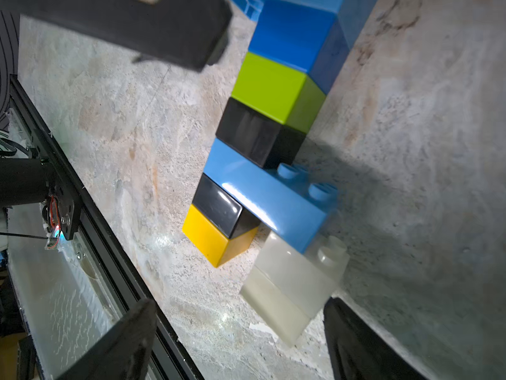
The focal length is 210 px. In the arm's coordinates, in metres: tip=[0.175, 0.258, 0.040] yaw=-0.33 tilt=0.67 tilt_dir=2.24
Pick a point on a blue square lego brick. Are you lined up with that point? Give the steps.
Blue square lego brick: at (298, 36)
Where the gripper would land if it went straight down: (245, 300)
Error right in the image ~ 0.020 m
Error up in the image ~ 0.104 m
Image right, in the arm's axes = (cos(yaw), sin(yaw)) = (cos(-0.33), sin(-0.33)) = (0.946, -0.324)
Image up, in the arm's axes = (-sin(yaw), cos(yaw)) = (0.324, 0.946)
Move = error right * image right + error up * image up = 0.020 * (0.946, -0.324) + 0.104 * (0.324, 0.946) = (0.053, 0.092) m
New position = tip + move = (0.175, 0.258) + (0.053, 0.092) = (0.228, 0.350) m
Length of the move = sqrt(0.053**2 + 0.092**2) = 0.106 m
Lined up (within 0.02 m)? 0.106 >= 0.02, so no
